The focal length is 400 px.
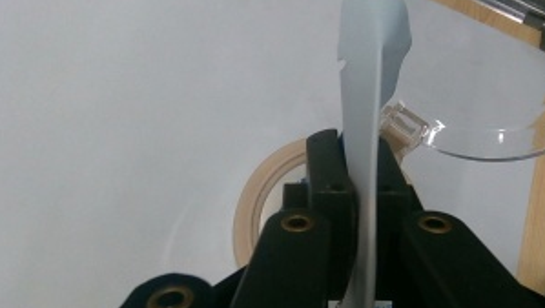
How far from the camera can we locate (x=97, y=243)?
0.24 m

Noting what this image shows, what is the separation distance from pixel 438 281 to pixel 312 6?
0.898 ft

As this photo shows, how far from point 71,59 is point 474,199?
0.29m

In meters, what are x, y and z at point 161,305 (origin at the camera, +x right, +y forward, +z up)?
(-0.017, 0.062, -0.023)

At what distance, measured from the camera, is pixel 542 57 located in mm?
315

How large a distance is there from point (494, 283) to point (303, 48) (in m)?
0.25

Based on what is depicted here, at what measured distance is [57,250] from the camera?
0.23 metres

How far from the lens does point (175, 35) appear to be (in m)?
0.28

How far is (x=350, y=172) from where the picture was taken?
0.313ft

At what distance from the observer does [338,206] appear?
0.280 feet

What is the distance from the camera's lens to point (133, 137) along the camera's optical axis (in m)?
0.26

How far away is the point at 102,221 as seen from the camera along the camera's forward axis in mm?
242

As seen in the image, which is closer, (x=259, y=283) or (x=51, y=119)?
(x=259, y=283)

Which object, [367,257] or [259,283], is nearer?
[259,283]

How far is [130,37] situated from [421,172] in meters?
0.22

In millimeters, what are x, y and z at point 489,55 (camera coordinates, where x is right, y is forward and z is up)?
(177, 308, 81)

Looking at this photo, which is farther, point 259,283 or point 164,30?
point 164,30
